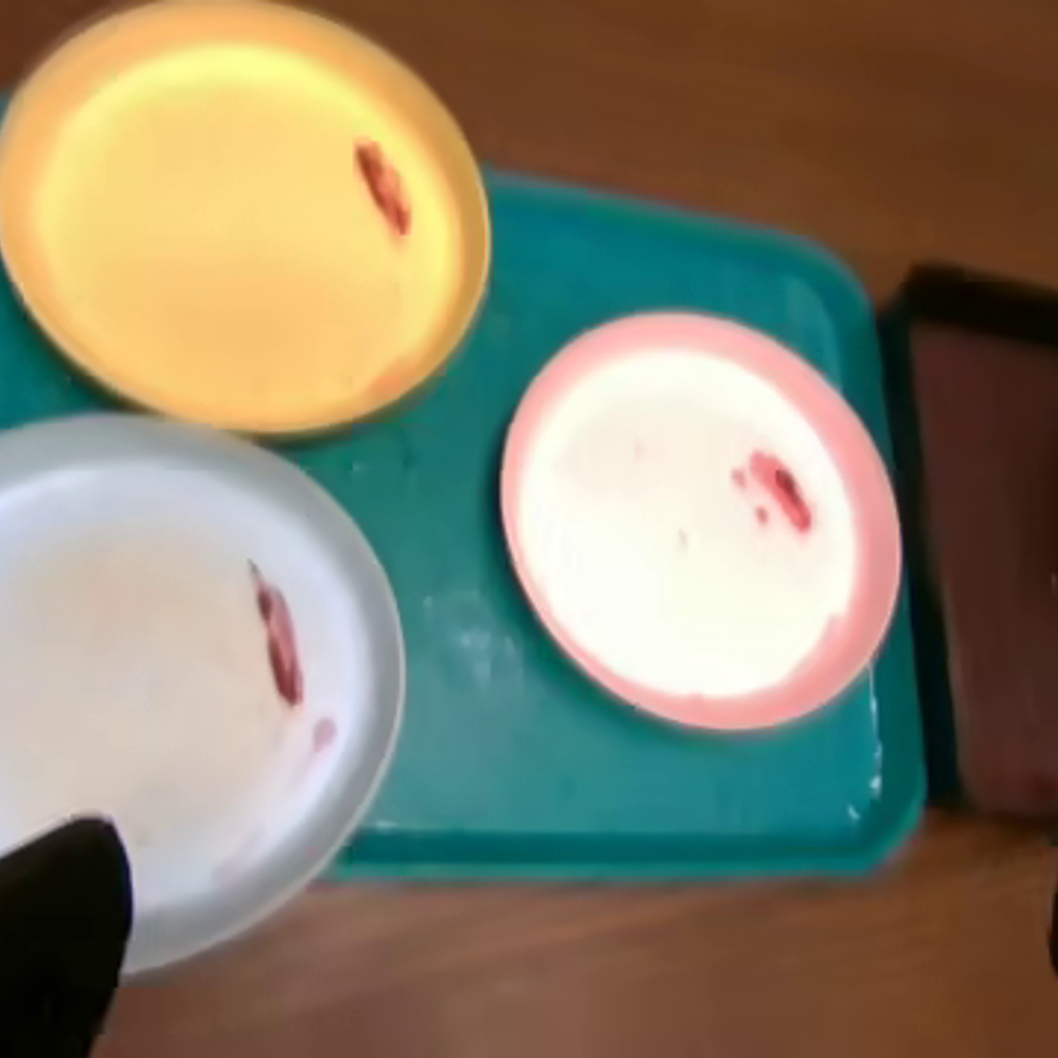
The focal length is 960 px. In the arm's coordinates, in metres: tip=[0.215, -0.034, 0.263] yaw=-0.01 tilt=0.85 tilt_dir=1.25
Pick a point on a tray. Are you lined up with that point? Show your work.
Tray: at (545, 789)
Spot straight below the gripper: (338, 864)
Error right in the picture: about 0.077 m
Error up in the picture: about 0.029 m
Picture right, in the arm's axes = (cos(yaw), sin(yaw)) = (cos(-0.01), sin(-0.01)) = (1.000, -0.010)
Picture up, in the arm's axes = (-sin(yaw), cos(yaw)) = (0.010, 1.000)
Move = error right * picture right + error up * picture up = 0.077 * (1.000, -0.010) + 0.029 * (0.010, 1.000) = (0.077, 0.028) m
Goal = tip + move = (0.215, -0.034) + (0.077, 0.028) = (0.292, -0.006) m
Length of the move = sqrt(0.077^2 + 0.028^2) = 0.082 m
Lined up (within 0.02 m)? 0.082 >= 0.02, so no
